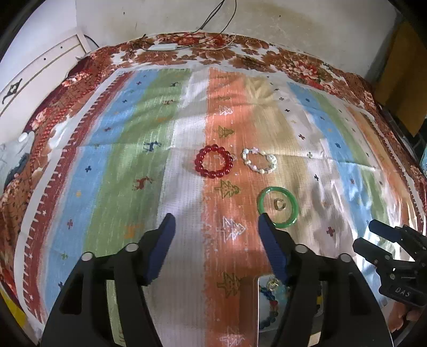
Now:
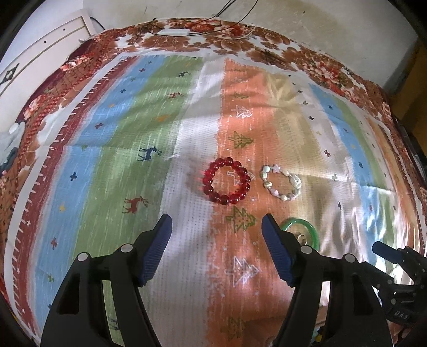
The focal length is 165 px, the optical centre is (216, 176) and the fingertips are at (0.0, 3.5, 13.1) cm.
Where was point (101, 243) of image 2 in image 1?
[114, 215]
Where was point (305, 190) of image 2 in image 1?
[281, 166]
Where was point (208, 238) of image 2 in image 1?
[201, 203]
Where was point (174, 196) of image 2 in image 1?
[173, 174]
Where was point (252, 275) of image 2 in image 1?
[240, 232]
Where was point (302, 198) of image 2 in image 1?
[279, 172]
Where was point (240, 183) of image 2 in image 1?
[224, 163]
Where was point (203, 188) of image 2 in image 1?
[195, 168]
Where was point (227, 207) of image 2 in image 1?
[215, 180]
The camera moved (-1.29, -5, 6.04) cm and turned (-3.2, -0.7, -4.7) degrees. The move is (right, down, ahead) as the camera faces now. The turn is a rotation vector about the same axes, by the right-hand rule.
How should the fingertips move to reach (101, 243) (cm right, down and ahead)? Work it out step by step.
Match in image 1: (114, 215)
Lens distortion: too large to triangulate
Depth ≈ 16.0 cm
Right of the camera ≈ -14.8 cm
Down from the camera ≈ 8.6 cm
Offset = (right, down, depth) - fingertips = (-14.8, 8.6, 16.0) - (0.0, 3.5, 13.1) = (-14.8, 5.1, 2.9) cm
Would the fingertips close on that exact spot? no
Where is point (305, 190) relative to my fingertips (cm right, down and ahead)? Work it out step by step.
Match in image 1: (281, 166)
Lens distortion: too large to triangulate
Depth ≈ 24.3 cm
Right of the camera ≈ 14.7 cm
Down from the camera ≈ 2.4 cm
Offset = (right, down, depth) - fingertips = (14.7, 2.4, 24.3) - (0.0, 3.5, 13.1) = (14.7, -1.1, 11.2) cm
Would the fingertips close on that exact spot? no
